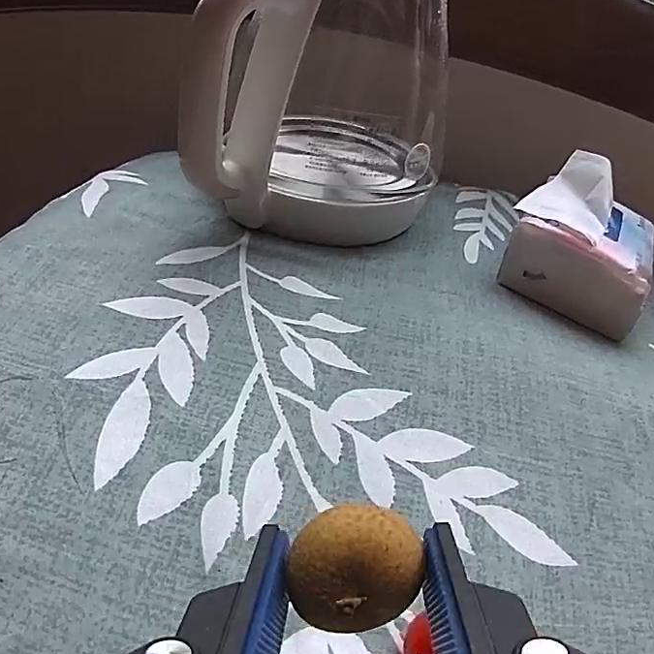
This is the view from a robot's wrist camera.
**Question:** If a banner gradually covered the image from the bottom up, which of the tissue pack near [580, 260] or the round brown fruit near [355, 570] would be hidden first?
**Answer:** the round brown fruit

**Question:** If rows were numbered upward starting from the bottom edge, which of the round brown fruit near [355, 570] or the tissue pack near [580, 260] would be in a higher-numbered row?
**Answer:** the tissue pack

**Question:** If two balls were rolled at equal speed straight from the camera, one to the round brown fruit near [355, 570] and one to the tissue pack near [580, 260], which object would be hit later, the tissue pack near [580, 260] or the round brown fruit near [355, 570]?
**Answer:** the tissue pack

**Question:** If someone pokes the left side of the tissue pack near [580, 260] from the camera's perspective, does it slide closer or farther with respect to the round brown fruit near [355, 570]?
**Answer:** farther

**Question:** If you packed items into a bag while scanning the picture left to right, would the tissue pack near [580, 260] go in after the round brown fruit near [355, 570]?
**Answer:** yes

